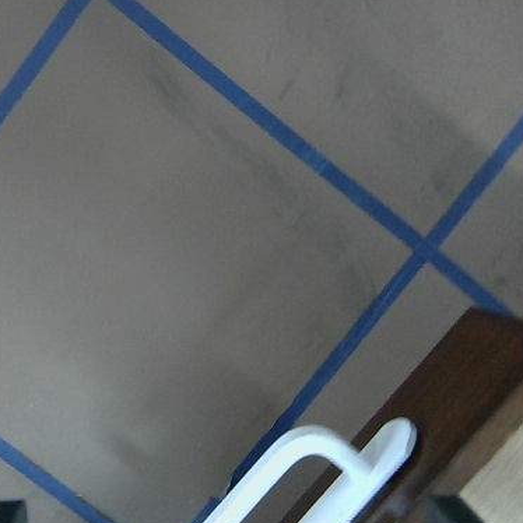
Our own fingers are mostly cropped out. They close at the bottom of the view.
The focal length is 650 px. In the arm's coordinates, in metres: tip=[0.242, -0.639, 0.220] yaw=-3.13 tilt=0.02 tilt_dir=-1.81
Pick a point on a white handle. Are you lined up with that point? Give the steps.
White handle: pixel (367, 469)
Spot straight below the gripper: (192, 345)
Gap right in the image: about 0.059 m
Gap up in the image: about -0.020 m
Image right, in the arm's axes = (cos(yaw), sin(yaw)) = (cos(-3.13), sin(-3.13)) = (-1.000, -0.012)
Image up, in the arm's axes = (-sin(yaw), cos(yaw)) = (0.012, -1.000)
Move = gap right * image right + gap up * image up = 0.059 * (-1.000, -0.012) + (-0.020) * (0.012, -1.000) = (-0.059, 0.019) m
New position = tip + move = (0.242, -0.639) + (-0.059, 0.019) = (0.183, -0.620) m
Length of the move = sqrt((-0.059)^2 + 0.019^2) = 0.062 m
Lined up (within 0.02 m)? 0.062 >= 0.02, so no
